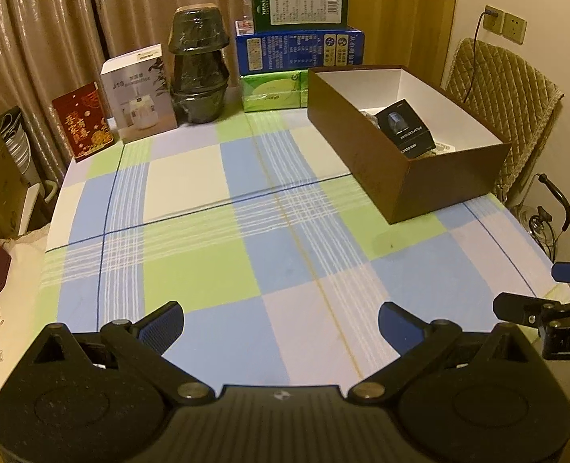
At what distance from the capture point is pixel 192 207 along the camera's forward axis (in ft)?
1.508

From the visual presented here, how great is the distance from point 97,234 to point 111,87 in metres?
0.312

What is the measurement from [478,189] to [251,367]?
46.0cm

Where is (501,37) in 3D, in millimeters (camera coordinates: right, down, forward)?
(712, -635, 632)

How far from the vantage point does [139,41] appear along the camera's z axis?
117.2 cm

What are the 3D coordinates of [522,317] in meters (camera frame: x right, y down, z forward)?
(0.153, 0.055, 0.142)

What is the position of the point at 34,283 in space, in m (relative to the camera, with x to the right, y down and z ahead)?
(-0.751, 0.158, 0.657)

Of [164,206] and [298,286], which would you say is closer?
[298,286]

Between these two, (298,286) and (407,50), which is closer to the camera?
(298,286)

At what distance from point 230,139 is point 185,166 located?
0.371 feet

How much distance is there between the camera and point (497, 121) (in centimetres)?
73.9

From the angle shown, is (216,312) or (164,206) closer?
(216,312)

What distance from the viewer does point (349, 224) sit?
43.1 cm

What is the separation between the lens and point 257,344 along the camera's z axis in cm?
31.3

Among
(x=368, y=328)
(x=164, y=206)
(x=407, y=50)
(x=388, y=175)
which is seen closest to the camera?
(x=368, y=328)

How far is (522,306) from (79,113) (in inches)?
29.15

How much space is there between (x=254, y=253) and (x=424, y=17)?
3.241 ft

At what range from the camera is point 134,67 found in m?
0.481

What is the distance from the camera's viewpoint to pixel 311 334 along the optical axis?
1.046ft

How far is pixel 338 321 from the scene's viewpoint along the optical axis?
0.329 m

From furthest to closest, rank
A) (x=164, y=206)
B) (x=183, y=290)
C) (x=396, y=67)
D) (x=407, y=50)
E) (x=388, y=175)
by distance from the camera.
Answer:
(x=407, y=50), (x=396, y=67), (x=164, y=206), (x=388, y=175), (x=183, y=290)

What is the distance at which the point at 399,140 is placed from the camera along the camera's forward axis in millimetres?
491

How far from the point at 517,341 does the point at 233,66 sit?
0.731m
